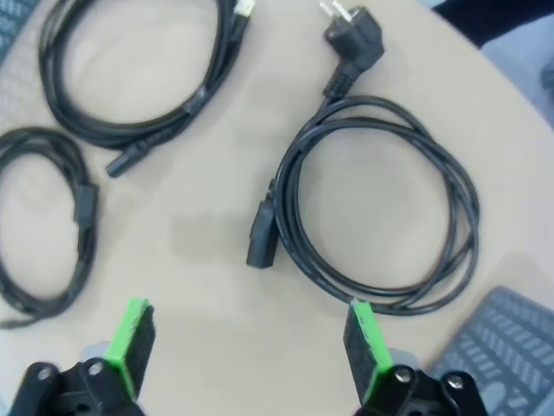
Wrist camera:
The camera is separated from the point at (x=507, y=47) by 991mm.
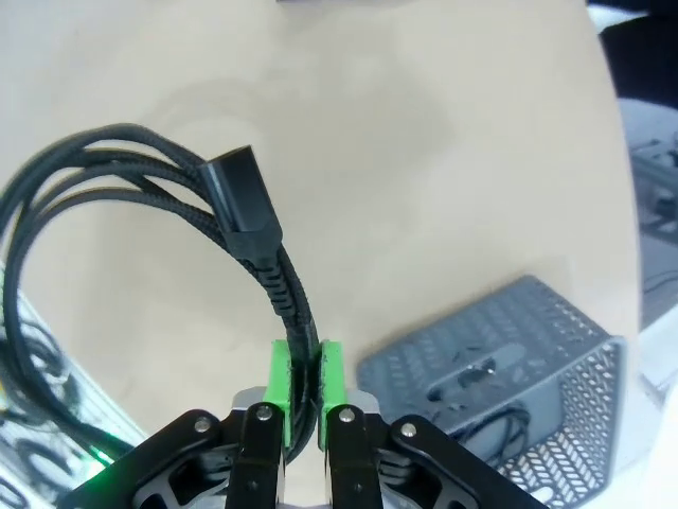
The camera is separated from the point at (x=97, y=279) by 301mm.
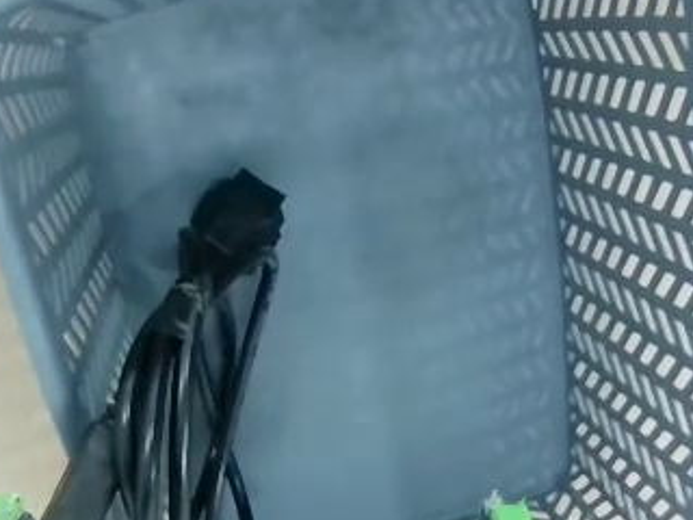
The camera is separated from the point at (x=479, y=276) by 363mm.
